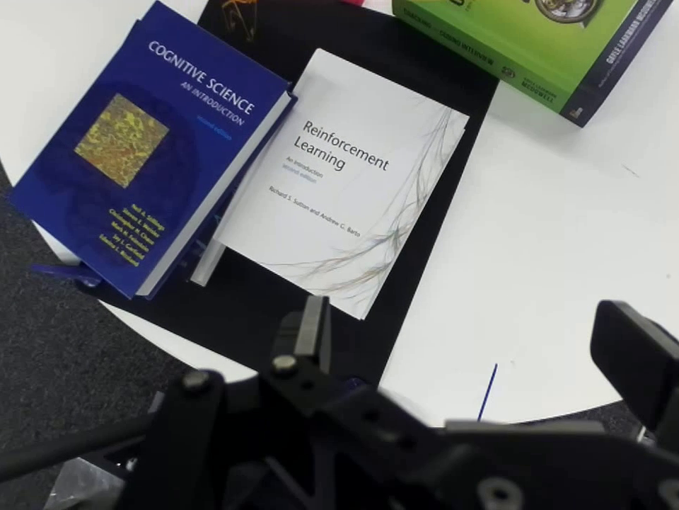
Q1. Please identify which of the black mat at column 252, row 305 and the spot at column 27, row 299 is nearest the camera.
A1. the black mat at column 252, row 305

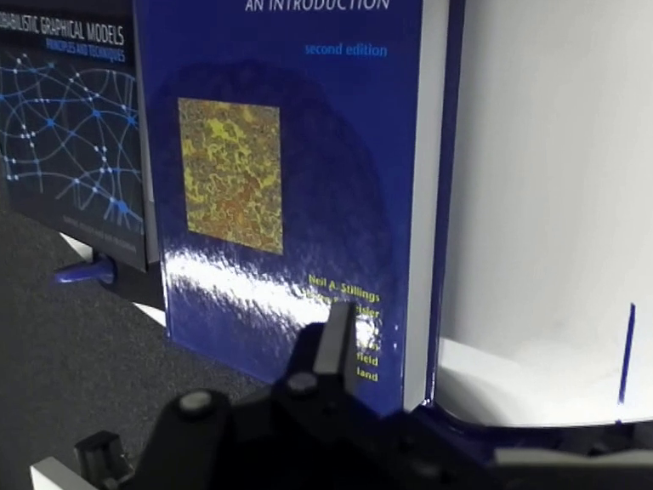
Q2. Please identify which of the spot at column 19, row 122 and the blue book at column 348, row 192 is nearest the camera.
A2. the blue book at column 348, row 192

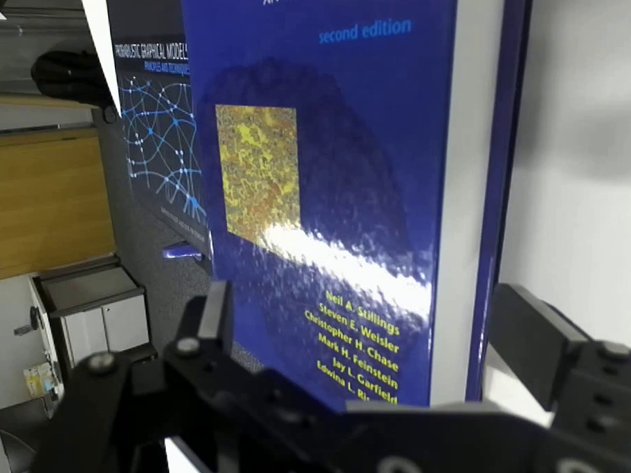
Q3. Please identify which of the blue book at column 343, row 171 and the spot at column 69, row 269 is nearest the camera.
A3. the blue book at column 343, row 171

